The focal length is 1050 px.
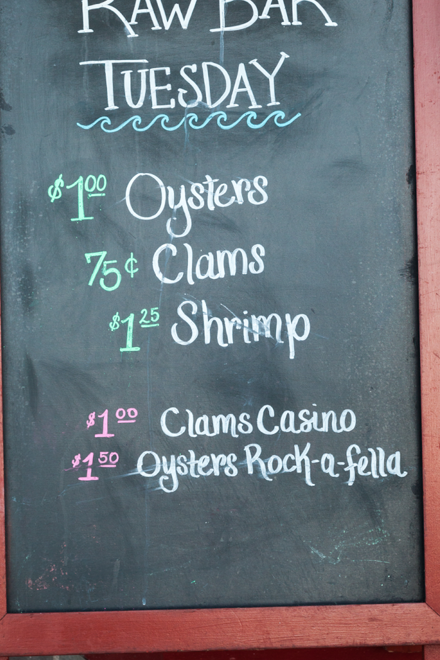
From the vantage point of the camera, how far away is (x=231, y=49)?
1.92 metres

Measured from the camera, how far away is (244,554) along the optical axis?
79.1 inches

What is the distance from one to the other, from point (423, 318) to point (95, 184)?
658 millimetres

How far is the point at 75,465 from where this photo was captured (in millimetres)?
1983

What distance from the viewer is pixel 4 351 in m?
1.96

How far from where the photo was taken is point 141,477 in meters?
1.99

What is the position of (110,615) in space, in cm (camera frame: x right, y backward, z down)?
(-20, -198, 53)

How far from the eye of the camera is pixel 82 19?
1.91 meters

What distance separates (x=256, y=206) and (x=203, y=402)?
0.38m

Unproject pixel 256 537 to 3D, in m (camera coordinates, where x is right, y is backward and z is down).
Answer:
(0.07, -2.01, 0.39)

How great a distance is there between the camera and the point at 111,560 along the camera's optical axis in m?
1.99

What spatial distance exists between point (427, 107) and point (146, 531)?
0.94 meters

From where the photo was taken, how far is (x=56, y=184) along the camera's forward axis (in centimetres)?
193

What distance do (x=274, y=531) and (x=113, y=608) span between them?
0.33 metres

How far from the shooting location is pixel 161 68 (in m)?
1.91

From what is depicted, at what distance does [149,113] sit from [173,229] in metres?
0.22

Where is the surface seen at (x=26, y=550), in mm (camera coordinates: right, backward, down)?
(-359, -1980, 408)

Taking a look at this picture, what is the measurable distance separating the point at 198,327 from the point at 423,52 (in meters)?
0.65
